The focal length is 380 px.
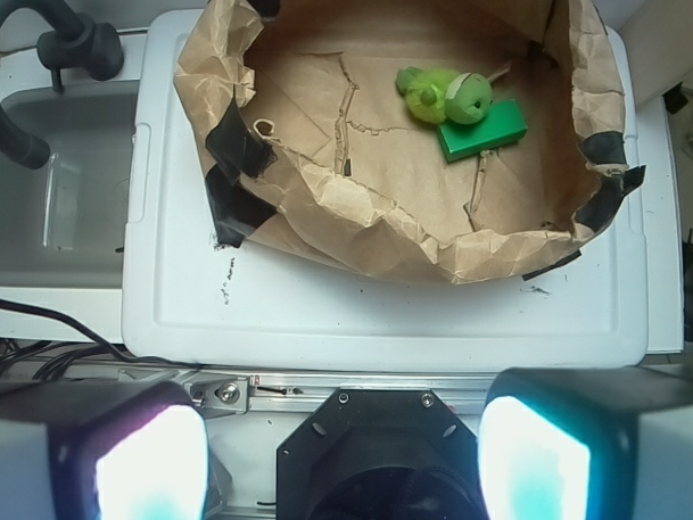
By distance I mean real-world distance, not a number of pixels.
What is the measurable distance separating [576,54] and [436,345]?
0.20 m

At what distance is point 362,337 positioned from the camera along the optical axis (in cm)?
28.0

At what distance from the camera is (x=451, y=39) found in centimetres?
30.5

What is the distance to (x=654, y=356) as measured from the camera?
289 mm

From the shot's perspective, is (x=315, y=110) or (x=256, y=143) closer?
(x=256, y=143)

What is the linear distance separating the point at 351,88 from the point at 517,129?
13.3 centimetres

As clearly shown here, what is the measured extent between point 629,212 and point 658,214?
0.095 ft

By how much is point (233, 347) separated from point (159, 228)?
0.11 metres

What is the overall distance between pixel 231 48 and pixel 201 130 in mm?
57

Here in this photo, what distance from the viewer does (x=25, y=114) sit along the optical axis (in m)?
0.33

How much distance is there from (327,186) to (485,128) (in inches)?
6.43

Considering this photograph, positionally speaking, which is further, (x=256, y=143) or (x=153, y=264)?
(x=153, y=264)

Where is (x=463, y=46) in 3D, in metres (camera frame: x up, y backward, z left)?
(0.175, -0.304, -0.096)

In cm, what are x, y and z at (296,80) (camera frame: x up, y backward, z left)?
(14.8, -30.6, 4.1)

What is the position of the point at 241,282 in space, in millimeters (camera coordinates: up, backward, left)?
(-17, -285, 80)

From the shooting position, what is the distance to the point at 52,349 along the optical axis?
0.30 meters

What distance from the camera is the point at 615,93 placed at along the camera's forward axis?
19.3cm

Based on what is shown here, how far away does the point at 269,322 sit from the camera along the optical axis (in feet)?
0.92

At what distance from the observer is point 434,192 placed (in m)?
0.29

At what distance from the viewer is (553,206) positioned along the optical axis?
0.28 meters

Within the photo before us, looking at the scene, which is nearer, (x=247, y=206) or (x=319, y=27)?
(x=247, y=206)
